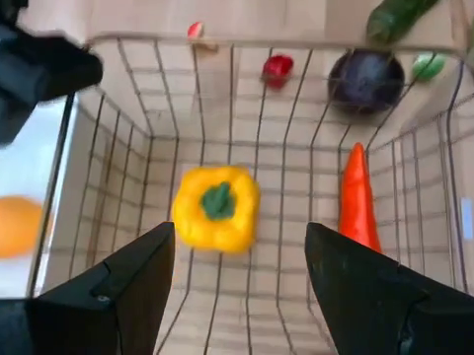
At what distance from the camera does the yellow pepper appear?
~9.7 inches.
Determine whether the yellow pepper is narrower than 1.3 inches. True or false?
False.
